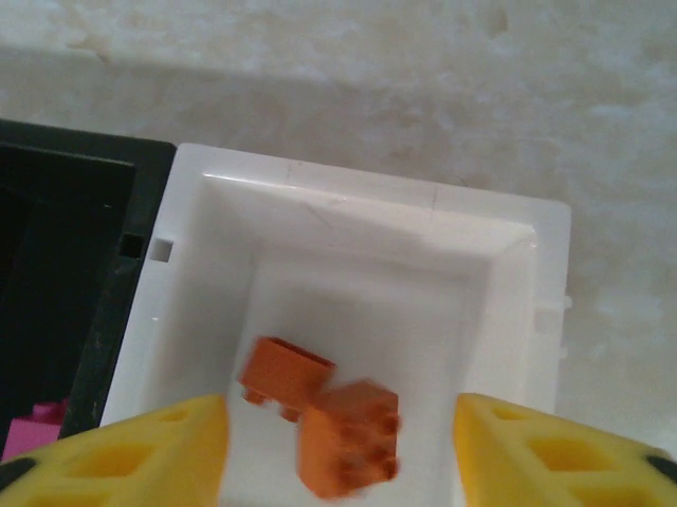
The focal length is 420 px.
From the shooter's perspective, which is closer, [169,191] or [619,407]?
[169,191]

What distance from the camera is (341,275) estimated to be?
0.636 feet

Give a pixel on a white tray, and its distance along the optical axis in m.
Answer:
(360, 201), 0.126 m

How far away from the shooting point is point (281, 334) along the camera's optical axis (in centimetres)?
19.2

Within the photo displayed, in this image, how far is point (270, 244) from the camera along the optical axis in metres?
0.191

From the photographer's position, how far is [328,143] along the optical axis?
0.698ft

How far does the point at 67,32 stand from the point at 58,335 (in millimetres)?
174

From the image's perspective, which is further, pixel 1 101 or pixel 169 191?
pixel 1 101

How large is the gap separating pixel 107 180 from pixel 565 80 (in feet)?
0.716

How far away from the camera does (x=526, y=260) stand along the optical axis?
0.120m

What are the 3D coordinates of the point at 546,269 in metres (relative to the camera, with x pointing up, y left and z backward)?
(-0.003, -0.058, -0.116)

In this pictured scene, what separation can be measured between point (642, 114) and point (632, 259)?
0.246 ft

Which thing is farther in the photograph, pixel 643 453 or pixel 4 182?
pixel 4 182

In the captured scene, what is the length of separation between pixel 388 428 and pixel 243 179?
0.320 ft

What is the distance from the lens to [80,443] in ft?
0.225

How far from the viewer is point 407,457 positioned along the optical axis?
17.8cm

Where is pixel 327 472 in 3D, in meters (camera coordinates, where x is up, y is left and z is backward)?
(-0.073, 0.004, -0.140)

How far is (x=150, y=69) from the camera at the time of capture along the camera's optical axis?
0.229 meters
